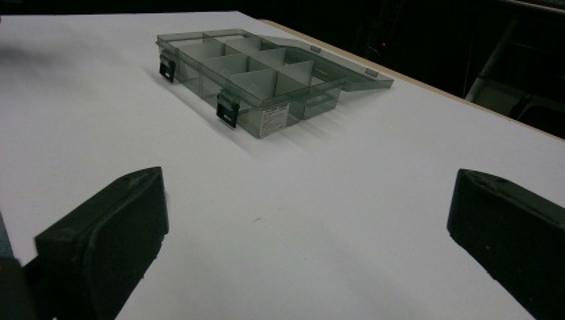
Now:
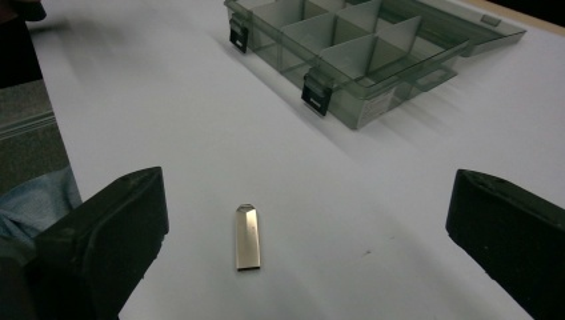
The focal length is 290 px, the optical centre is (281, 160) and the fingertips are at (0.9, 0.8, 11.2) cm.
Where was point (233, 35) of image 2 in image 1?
[162, 68]
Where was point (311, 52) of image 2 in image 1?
[223, 77]
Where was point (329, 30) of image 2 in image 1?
[243, 67]
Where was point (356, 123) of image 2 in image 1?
[259, 131]
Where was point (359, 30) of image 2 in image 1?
[266, 67]
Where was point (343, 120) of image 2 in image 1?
[250, 131]
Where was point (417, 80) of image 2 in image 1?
[306, 101]
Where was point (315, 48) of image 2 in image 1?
[226, 74]
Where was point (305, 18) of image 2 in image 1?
[223, 55]
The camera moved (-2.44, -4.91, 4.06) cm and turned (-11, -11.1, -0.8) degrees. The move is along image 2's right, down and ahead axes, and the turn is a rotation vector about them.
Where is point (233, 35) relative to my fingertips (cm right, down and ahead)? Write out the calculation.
Same point in image 1: (162, 68)
Lens distortion: small
With the camera's turn undone = (162, 68) rotated by (11, 11.1, 0.8) degrees = (218, 8)
Shift in y = 8 - 35 = -27 px
Pixels from centre = 8 - 160 = -152 px
Depth = (focal length * move down - pixels from centre * move ahead) / shift = (290 * (-4.91) - (-152) * 4.06) / (-27) = (-1423.9 - (-617.12)) / (-27) = -806.78 / (-27) = 29.9 cm
Right of the camera = (x - centre x) * depth / focal length = (233 - 281) * 29.9 / 290 = -4.9 cm
Down from the camera = (y - centre y) * depth / focal length = (35 - 160) * 29.9 / 290 = -12.9 cm
Offset = (right, down, depth) - fingertips = (-4.9, -12.9, 29.9) - (0.9, 0.8, 11.2) = (-5.8, -13.7, 18.7) cm
Between the fingers? no
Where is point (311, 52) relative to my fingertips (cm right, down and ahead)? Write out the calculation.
Same point in image 1: (223, 77)
Lens distortion: small
With the camera's turn undone = (223, 77) rotated by (11, 11.1, 0.8) degrees = (279, 14)
Shift in y = 14 - 52 = -38 px
Pixels from centre = 14 - 160 = -146 px
Depth = (focal length * move down - pixels from centre * move ahead) / shift = (290 * (-4.91) - (-146) * 4.06) / (-38) = (-1423.9 - (-592.76)) / (-38) = -831.14 / (-38) = 21.9 cm
Right of the camera = (x - centre x) * depth / focal length = (311 - 281) * 21.9 / 290 = 2.3 cm
Down from the camera = (y - centre y) * depth / focal length = (52 - 160) * 21.9 / 290 = -8.2 cm
Offset = (right, down, depth) - fingertips = (2.3, -8.2, 21.9) - (0.9, 0.8, 11.2) = (1.4, -9.0, 10.7) cm
Between the fingers? no
